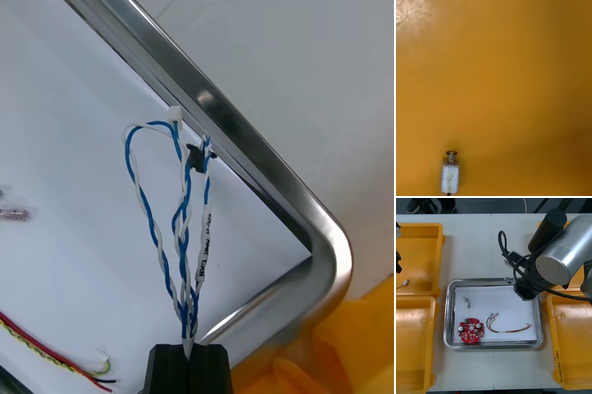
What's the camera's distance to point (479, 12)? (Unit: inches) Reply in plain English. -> In this image, the depth of point (479, 12) is roughly 6.8 inches.
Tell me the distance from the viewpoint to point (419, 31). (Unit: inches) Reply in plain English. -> Point (419, 31) appears at a camera distance of 6.7 inches.
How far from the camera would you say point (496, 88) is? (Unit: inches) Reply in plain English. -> In camera coordinates, point (496, 88) has a depth of 7.3 inches.
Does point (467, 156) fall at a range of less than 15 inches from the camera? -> Yes
